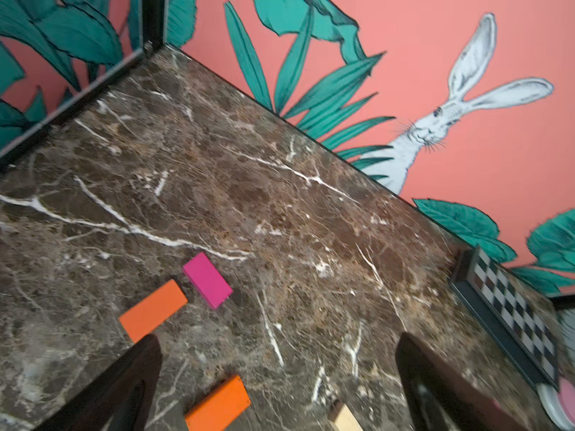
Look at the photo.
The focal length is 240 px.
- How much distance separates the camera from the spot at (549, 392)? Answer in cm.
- Approximately 49.9 centimeters
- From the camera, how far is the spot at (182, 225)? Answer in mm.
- Approximately 312 millimeters
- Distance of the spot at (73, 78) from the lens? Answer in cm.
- Approximately 33.6 centimeters
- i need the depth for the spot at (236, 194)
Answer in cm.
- Approximately 37.0 centimeters
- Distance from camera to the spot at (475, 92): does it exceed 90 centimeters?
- No
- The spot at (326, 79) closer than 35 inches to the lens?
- Yes
